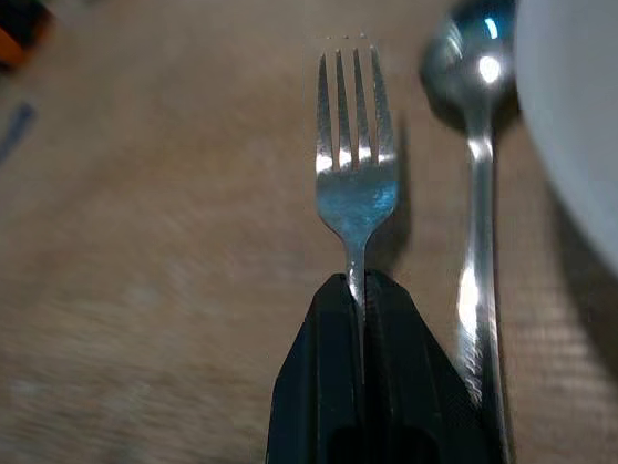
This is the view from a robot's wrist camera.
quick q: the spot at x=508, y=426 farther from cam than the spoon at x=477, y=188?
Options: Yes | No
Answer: No
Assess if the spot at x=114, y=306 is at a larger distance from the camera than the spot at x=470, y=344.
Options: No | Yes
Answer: Yes
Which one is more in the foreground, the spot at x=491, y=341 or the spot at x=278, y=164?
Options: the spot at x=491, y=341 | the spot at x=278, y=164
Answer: the spot at x=491, y=341
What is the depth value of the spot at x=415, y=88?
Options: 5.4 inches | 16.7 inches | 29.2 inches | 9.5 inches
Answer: 5.4 inches
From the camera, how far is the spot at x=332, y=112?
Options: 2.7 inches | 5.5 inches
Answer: 5.5 inches
